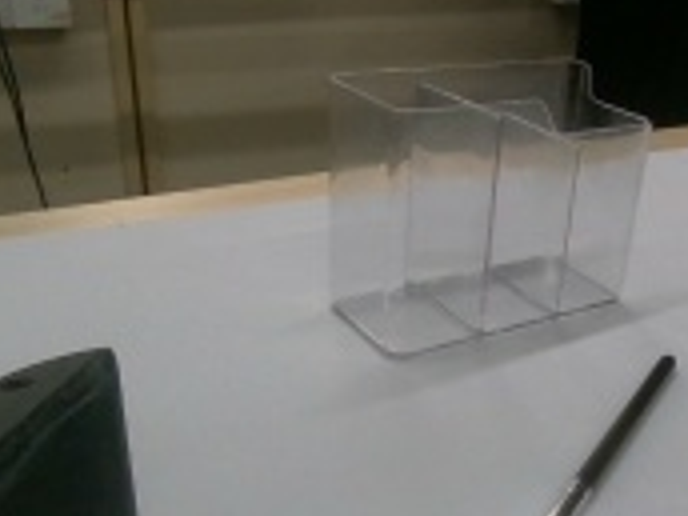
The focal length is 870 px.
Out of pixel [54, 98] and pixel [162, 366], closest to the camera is pixel [162, 366].
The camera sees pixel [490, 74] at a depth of 384mm.
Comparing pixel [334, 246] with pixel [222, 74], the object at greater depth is pixel [222, 74].
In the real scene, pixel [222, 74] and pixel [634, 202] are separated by 1323mm, point to point.
